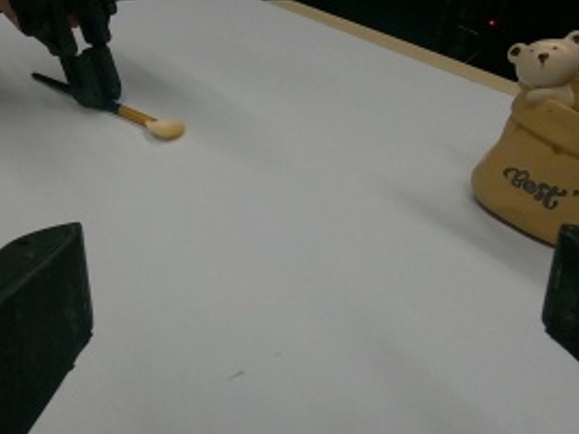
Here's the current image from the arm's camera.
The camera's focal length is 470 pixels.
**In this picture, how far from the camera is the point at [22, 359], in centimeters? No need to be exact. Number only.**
7

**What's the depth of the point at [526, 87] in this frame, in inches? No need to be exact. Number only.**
10

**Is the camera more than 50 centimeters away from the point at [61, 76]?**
No.

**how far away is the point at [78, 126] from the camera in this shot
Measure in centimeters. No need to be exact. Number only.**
33

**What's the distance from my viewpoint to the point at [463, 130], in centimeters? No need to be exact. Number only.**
38

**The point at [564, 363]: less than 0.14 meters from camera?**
No.

